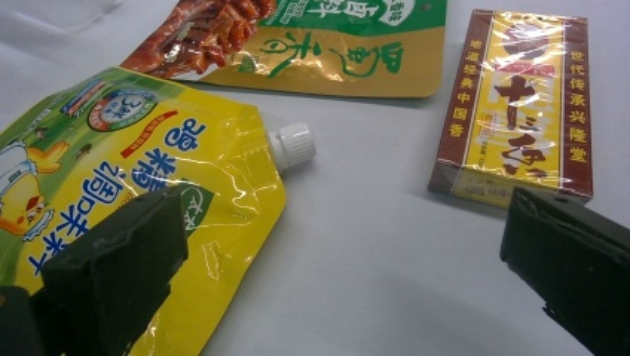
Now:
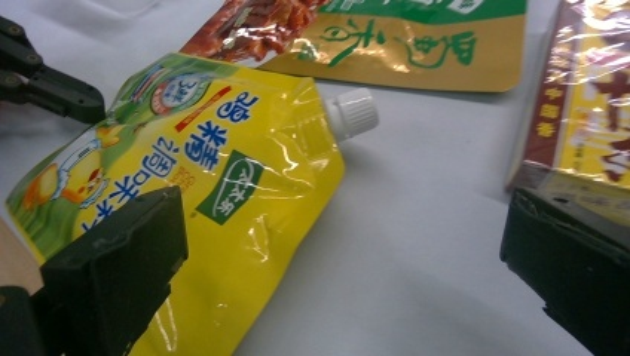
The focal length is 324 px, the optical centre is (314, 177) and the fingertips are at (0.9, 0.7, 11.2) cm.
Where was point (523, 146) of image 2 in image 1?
[438, 146]
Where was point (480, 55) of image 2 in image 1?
[406, 64]
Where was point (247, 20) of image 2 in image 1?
[189, 34]
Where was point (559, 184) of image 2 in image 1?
[469, 179]
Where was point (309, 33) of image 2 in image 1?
[250, 46]
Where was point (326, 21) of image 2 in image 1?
[265, 34]
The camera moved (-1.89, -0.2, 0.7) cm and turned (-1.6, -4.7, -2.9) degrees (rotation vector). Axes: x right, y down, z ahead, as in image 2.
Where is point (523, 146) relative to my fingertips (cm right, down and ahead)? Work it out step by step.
Same point in image 1: (438, 146)
Lens distortion: small
Corrected for the turn = (438, 146) rotated by (1.6, 4.7, 2.9) degrees = (472, 143)
Shift in x = 472 − 523 = -51 px
Pixels from centre = 472 − 314 = 158 px
Depth = (focal length × move right − pixels from centre × move ahead) ÷ shift = (324 × (-1.89) − 158 × 0.7) ÷ (-51) = (-612.36 − 110.6) ÷ (-51) = -722.96 ÷ (-51) = 14.2 cm
Right of the camera = (x − centre x) × depth ÷ focal length = (523 − 314) × 14.2 ÷ 324 = 9.2 cm
Down from the camera = (y − centre y) × depth ÷ focal length = (146 − 177) × 14.2 ÷ 324 = -1.4 cm
From the fingertips = (right, down, depth) − fingertips = (9.2, -1.4, 14.2) − (0.9, 0.7, 11.2) = (8.3, -2.1, 3.0) cm
Is that point where the fingertips would close? no
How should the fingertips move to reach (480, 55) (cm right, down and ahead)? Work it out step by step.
Same point in image 1: (406, 64)
Lens distortion: small
Corrected for the turn = (406, 64) rotated by (1.6, 4.7, 2.9) degrees = (443, 56)
Shift in x = 443 − 480 = -37 px
Pixels from centre = 443 − 314 = 129 px
Depth = (focal length × move right − pixels from centre × move ahead) ÷ shift = (324 × (-1.89) − 129 × 0.7) ÷ (-37) = (-612.36 − 90.3) ÷ (-37) = -702.66 ÷ (-37) = 19.0 cm
Right of the camera = (x − centre x) × depth ÷ focal length = (480 − 314) × 19.0 ÷ 324 = 9.7 cm
Down from the camera = (y − centre y) × depth ÷ focal length = (55 − 177) × 19.0 ÷ 324 = -7.2 cm
From the fingertips = (right, down, depth) − fingertips = (9.7, -7.2, 19.0) − (0.9, 0.7, 11.2) = (8.8, -7.9, 7.8) cm
Is that point where the fingertips would close? no
